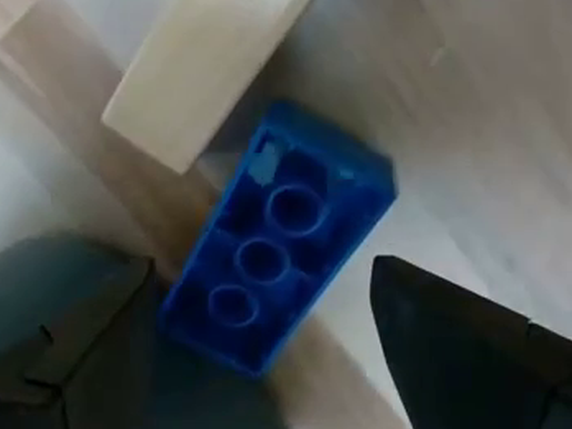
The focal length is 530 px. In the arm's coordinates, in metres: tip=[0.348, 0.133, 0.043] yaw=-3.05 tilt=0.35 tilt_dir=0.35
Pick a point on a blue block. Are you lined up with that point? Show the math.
Blue block: pixel (278, 239)
Going straight down, the gripper lands at: (279, 247)
Error right in the image ≈ 0.000 m
Error up in the image ≈ 0.002 m
Image right, in the arm's axes = (cos(yaw), sin(yaw)) = (cos(-3.05), sin(-3.05)) = (-0.996, -0.091)
Image up, in the arm's axes = (-sin(yaw), cos(yaw)) = (0.091, -0.996)
Move = error right × image right + error up × image up = 0.000 × (-0.996, -0.091) + 0.002 × (0.091, -0.996) = (0.000, -0.002) m
New position = tip + move = (0.348, 0.133) + (0.000, -0.002) = (0.348, 0.131) m
Distance to move = √(0.000² + (-0.002)²) = 0.002 m
Lined up (within 0.02 m)? 0.002 < 0.02, so yes
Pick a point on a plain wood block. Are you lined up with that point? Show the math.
Plain wood block: pixel (234, 17)
Going straight down, the gripper lands at: (279, 247)
Error right in the image ≈ -0.014 m
Error up in the image ≈ 0.049 m
Image right, in the arm's axes = (cos(yaw), sin(yaw)) = (cos(-3.05), sin(-3.05)) = (-0.996, -0.091)
Image up, in the arm's axes = (-sin(yaw), cos(yaw)) = (0.091, -0.996)
Move = error right × image right + error up × image up = -0.014 × (-0.996, -0.091) + 0.049 × (0.091, -0.996) = (0.018, -0.048) m
New position = tip + move = (0.348, 0.133) + (0.018, -0.048) = (0.366, 0.085) m
Distance to move = √(0.018² + (-0.048)²) = 0.051 m
Lined up (within 0.02 m)? 0.051 ≥ 0.02, so no
